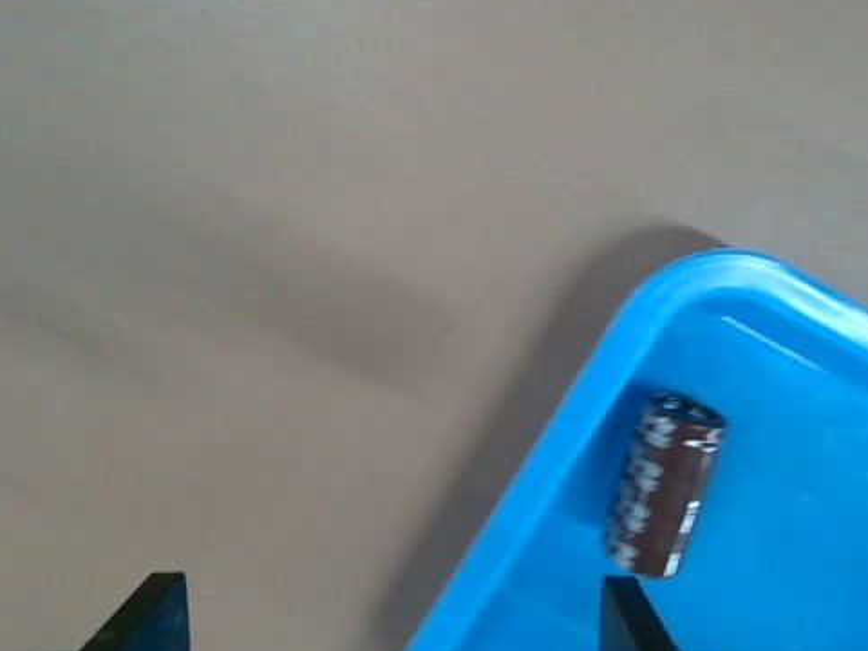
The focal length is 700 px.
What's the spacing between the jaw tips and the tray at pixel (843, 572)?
around 0.202 metres

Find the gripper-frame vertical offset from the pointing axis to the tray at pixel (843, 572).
0.034 metres down

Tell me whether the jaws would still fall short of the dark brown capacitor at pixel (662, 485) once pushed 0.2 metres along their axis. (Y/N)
N

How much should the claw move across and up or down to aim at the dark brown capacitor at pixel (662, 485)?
0.087 metres to the right; 0.009 metres up

